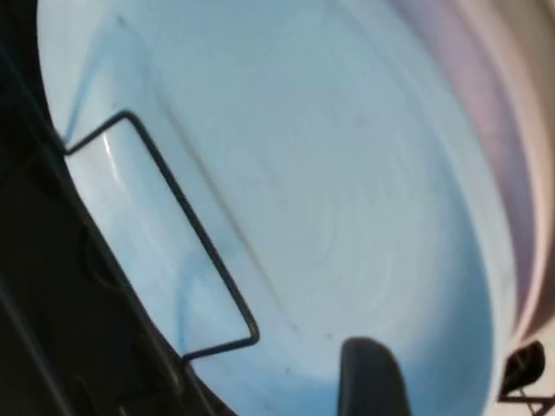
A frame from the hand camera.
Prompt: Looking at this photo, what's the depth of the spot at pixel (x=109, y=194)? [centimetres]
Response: 30.2 centimetres

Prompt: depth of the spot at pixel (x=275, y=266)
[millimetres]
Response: 272 millimetres

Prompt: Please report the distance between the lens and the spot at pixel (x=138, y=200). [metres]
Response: 0.301 metres

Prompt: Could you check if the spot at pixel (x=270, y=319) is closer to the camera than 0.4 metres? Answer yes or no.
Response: yes

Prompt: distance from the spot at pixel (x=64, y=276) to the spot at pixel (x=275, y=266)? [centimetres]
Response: 9.4 centimetres

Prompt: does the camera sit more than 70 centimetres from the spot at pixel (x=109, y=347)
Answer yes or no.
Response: no

